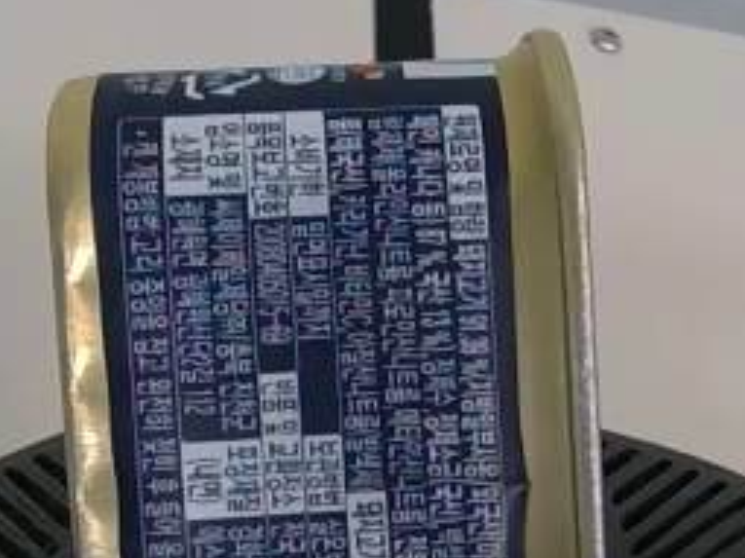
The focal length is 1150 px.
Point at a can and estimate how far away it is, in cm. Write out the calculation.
Pixel: (325, 290)
Opposite edges: (75, 520), (596, 481)
Size in pixels = sqrt((596 - 75)^2 + (520 - 481)^2) = 522 px
Actual size ≈ 4.4 cm
Depth = focal length * actual size / size in pixels = 1150 * 4.4 / 522 = 9.7 cm
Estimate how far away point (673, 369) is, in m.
0.420
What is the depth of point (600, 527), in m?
0.099
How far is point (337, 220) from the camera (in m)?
0.096
